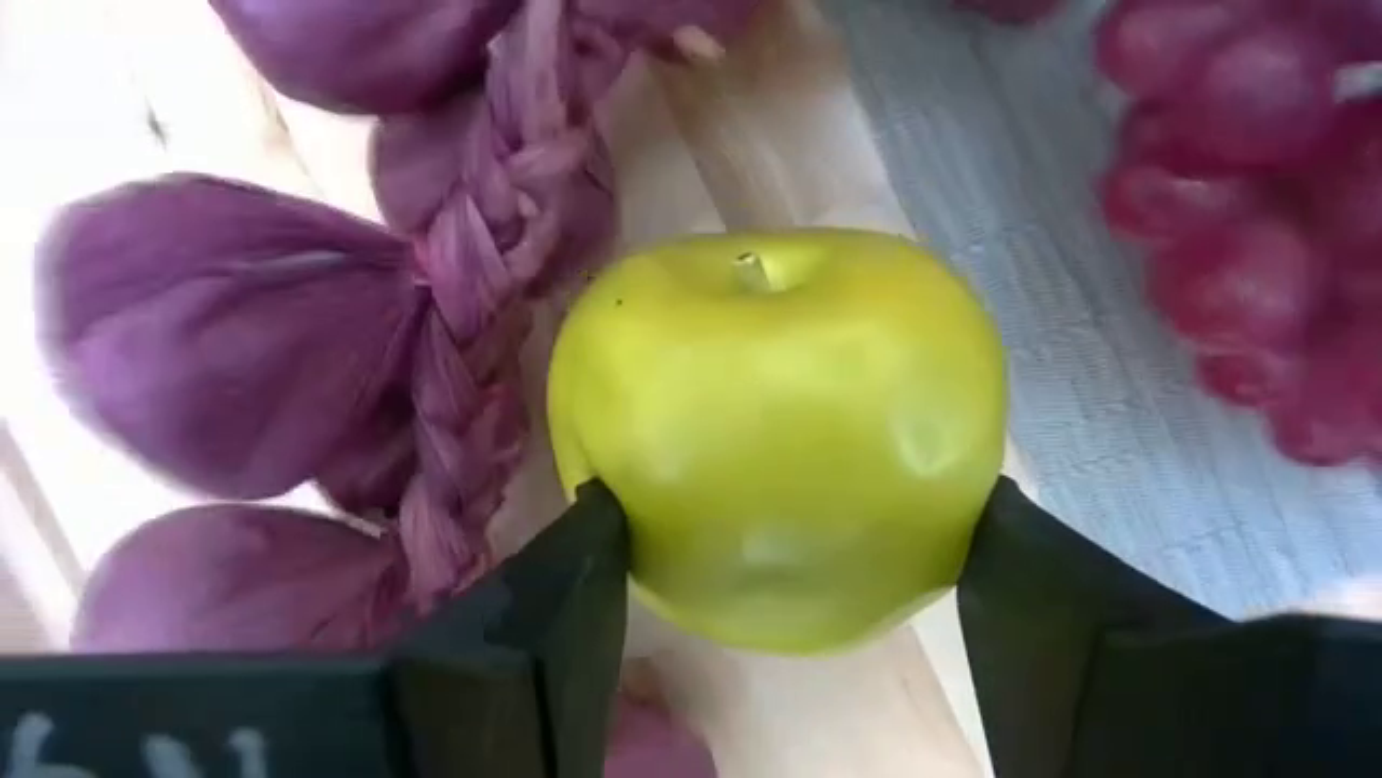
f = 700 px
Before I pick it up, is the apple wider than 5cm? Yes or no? Yes.
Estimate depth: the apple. I'd say 8.8cm.
